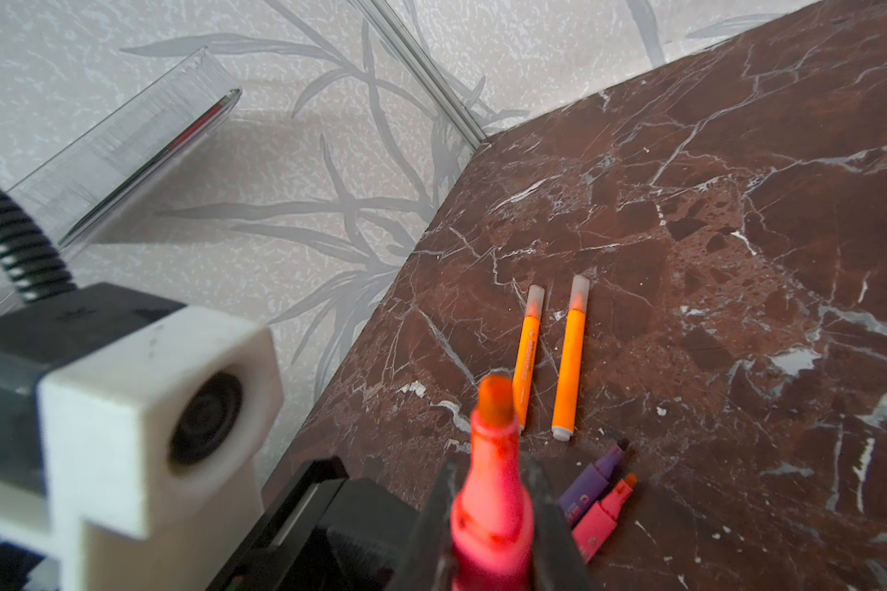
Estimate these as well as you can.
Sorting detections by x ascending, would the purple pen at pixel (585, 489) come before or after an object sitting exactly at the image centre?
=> after
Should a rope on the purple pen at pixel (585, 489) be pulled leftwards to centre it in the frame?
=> yes
